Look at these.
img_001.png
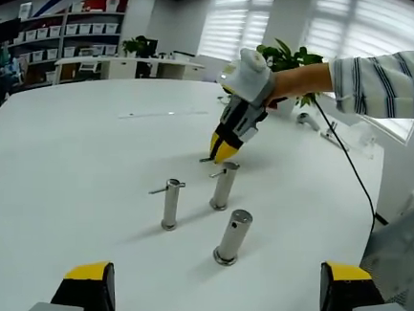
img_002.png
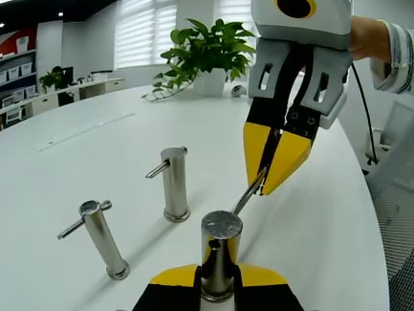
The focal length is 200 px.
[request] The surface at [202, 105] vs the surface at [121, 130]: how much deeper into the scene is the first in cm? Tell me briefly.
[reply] Estimated 25.0 cm.
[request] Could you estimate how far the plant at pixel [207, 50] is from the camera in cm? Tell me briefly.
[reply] About 73.9 cm.
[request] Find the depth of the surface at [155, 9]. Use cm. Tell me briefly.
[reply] Estimated at 278.2 cm.
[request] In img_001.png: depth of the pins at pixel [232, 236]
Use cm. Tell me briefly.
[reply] Roughly 17.5 cm.
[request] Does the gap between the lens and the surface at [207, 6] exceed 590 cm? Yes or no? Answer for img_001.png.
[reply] no
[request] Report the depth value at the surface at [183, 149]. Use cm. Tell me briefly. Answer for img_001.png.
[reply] Maybe 40.0 cm.
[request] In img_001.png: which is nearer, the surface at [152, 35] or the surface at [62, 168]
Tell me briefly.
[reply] The closer one is the surface at [62, 168].
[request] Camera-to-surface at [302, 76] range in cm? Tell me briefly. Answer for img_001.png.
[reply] The surface at [302, 76] sits about 28.8 cm away.
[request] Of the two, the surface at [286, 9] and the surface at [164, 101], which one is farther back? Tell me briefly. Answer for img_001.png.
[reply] the surface at [286, 9]
